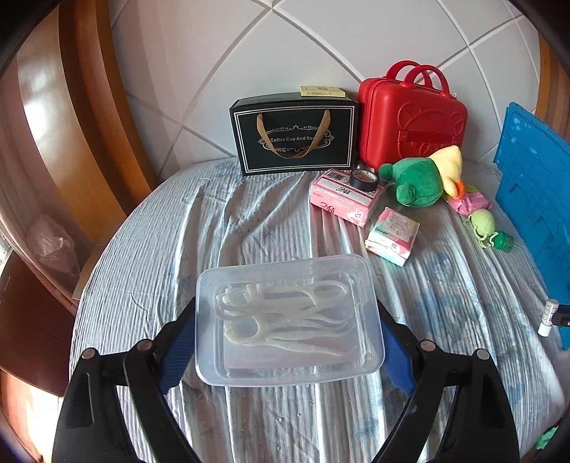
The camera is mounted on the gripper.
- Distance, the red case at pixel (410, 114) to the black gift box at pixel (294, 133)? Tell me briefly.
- Estimated: 25.6 centimetres.
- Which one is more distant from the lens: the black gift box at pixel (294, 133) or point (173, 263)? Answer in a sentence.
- That's the black gift box at pixel (294, 133).
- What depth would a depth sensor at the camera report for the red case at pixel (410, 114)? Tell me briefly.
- Around 33.8 centimetres.
